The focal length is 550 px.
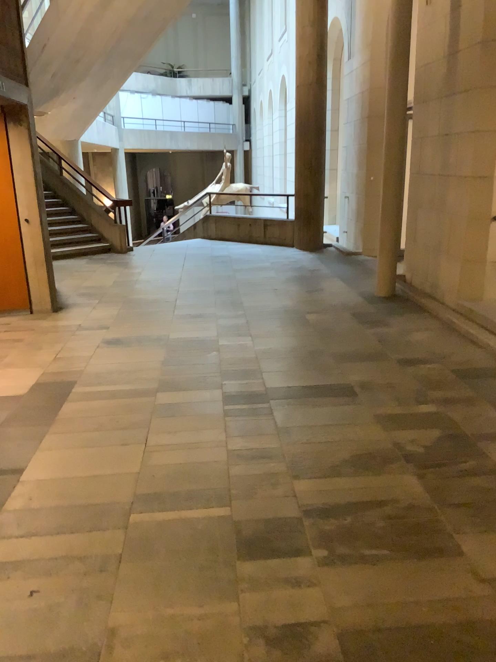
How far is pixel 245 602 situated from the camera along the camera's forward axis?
1935 mm

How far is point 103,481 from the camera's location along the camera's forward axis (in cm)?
273

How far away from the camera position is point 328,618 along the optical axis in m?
1.86

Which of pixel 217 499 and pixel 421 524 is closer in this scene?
pixel 421 524

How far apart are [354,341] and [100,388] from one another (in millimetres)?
2137

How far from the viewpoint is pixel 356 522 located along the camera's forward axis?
237cm

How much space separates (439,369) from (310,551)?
7.48 ft

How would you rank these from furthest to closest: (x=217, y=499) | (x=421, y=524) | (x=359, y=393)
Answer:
(x=359, y=393) → (x=217, y=499) → (x=421, y=524)

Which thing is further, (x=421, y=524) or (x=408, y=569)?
(x=421, y=524)

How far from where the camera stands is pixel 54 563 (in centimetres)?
216

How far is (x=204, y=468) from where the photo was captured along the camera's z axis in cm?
283

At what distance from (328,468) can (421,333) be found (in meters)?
2.41

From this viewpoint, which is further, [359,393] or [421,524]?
[359,393]

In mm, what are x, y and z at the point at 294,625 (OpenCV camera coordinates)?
(159, 1010, 1841)

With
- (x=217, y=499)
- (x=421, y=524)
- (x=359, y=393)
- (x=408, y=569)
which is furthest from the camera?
(x=359, y=393)

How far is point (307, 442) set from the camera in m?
3.08

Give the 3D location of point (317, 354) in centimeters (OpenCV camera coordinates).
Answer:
(57, 25, 445)

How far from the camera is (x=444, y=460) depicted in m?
2.84

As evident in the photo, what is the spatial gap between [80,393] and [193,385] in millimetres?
788

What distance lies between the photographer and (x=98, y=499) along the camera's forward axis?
258 centimetres

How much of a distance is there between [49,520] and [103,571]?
0.47 m

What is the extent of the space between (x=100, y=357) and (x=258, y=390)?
1.47 metres

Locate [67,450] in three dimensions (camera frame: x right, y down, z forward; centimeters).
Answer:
(-100, 70, 305)
